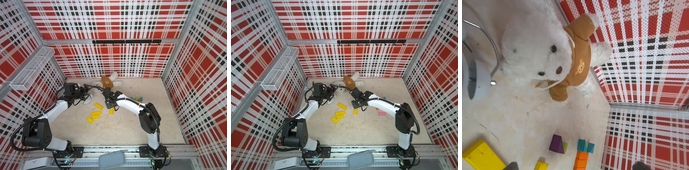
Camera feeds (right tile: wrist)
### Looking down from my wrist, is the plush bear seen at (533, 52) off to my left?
Yes

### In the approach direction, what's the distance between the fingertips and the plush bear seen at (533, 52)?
I'd say 12.9 cm.

